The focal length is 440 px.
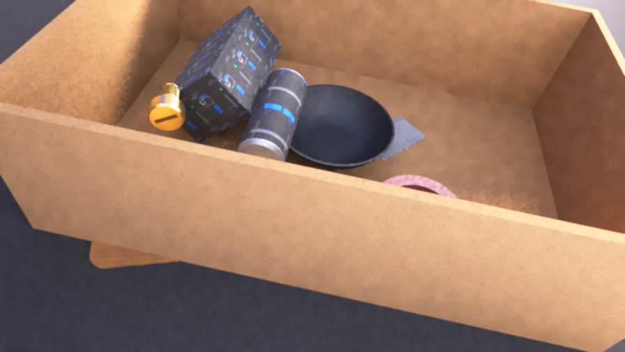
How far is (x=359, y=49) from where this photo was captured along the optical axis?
686 millimetres

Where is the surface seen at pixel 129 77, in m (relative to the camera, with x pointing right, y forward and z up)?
(-0.242, 0.589, 0.131)

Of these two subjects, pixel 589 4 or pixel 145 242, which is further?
pixel 589 4

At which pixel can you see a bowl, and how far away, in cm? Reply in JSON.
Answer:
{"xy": [341, 128], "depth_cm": 62.4}

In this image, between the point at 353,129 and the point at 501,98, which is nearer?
the point at 353,129

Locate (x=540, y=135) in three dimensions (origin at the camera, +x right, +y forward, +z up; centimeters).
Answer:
(33.8, 66.1, 6.0)

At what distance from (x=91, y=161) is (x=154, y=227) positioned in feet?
0.294

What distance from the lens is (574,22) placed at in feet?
1.968

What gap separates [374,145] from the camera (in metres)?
0.590

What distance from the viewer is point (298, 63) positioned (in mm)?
722

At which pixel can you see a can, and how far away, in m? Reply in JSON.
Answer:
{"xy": [275, 116], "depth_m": 0.491}

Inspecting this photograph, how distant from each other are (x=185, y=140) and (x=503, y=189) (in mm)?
421

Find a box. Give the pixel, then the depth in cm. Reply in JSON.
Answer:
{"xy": [227, 75], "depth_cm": 51.2}

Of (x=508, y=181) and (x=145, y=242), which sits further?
(x=508, y=181)

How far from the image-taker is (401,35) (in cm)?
65.7

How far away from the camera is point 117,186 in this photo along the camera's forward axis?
389 millimetres

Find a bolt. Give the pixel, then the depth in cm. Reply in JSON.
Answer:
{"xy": [167, 109], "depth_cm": 47.2}

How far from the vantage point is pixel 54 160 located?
0.378 meters

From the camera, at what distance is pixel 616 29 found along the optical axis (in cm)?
94.2

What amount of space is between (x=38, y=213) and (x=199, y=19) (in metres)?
0.391

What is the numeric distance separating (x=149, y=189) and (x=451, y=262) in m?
0.267
